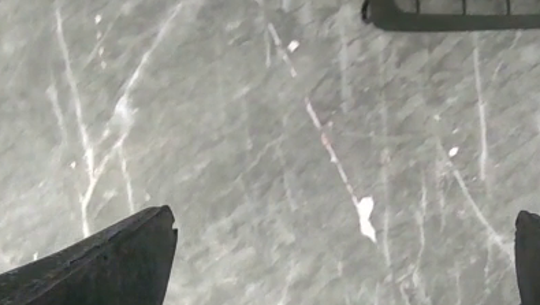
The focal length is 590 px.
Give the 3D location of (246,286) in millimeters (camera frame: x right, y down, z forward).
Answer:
(-14, 93, 416)

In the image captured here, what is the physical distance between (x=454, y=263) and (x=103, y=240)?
36.1 cm

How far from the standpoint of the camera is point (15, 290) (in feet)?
0.323

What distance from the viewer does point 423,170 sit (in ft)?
1.407

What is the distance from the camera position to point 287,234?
41.8cm

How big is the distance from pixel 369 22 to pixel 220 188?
0.519 feet

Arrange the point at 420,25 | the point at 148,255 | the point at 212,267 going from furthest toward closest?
the point at 212,267 > the point at 420,25 > the point at 148,255

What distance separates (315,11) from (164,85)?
11.6 cm

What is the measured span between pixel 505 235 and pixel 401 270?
8.8cm

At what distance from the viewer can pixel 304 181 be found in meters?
0.419

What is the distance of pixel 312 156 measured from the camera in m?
0.420

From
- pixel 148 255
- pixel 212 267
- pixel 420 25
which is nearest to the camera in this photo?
pixel 148 255

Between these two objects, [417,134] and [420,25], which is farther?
[417,134]

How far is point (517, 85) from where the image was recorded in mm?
437

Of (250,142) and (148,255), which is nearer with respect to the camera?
(148,255)

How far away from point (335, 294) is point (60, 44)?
0.816ft

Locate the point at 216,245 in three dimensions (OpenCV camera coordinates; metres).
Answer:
(-0.034, 0.063, 0.413)

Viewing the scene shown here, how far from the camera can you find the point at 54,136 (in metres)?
0.403

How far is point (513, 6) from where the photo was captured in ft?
1.397

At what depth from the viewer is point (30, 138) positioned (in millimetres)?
401

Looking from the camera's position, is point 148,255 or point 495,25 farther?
point 495,25

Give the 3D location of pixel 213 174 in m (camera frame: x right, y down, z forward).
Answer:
(-0.036, 0.015, 0.413)

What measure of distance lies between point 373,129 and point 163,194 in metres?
0.153
